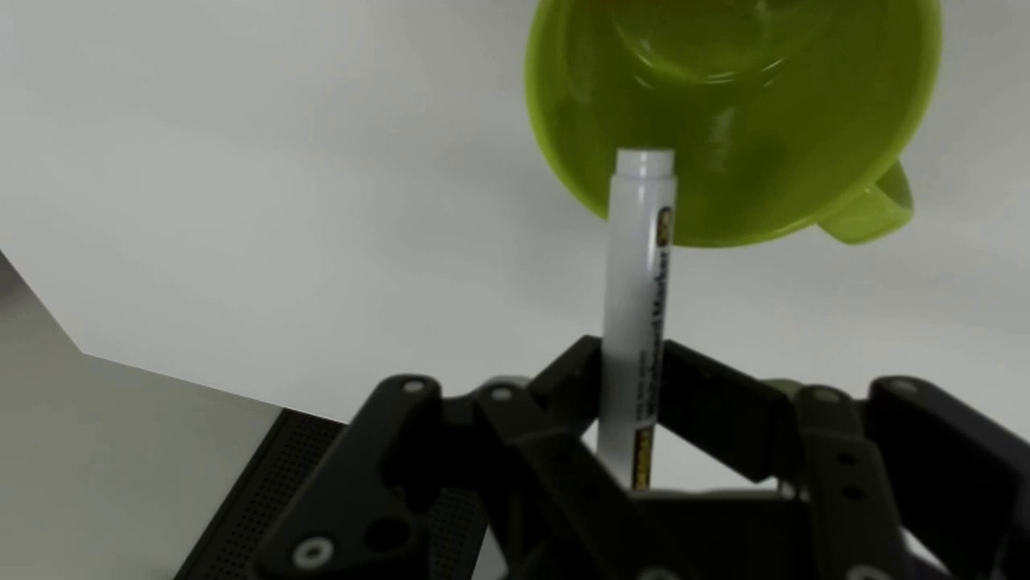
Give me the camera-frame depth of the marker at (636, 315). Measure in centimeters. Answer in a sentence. It's roughly 13.9 cm from the lens.
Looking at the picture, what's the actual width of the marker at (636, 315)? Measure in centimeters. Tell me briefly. Somewhere near 1.4 cm.
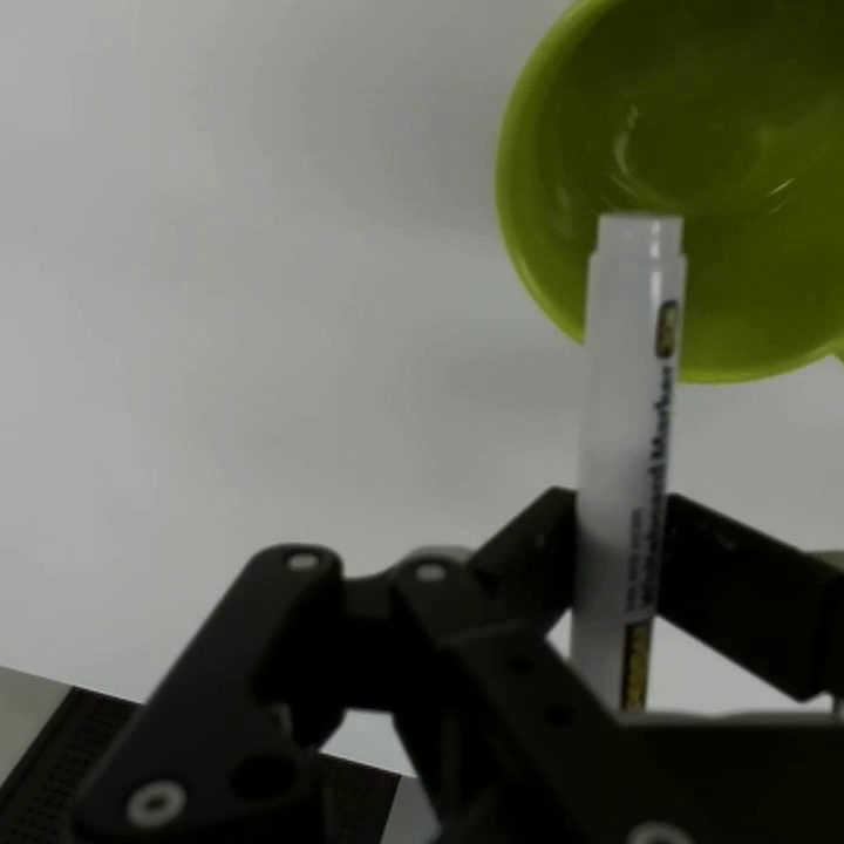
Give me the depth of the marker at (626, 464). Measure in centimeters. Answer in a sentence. It's roughly 14.1 cm from the lens.
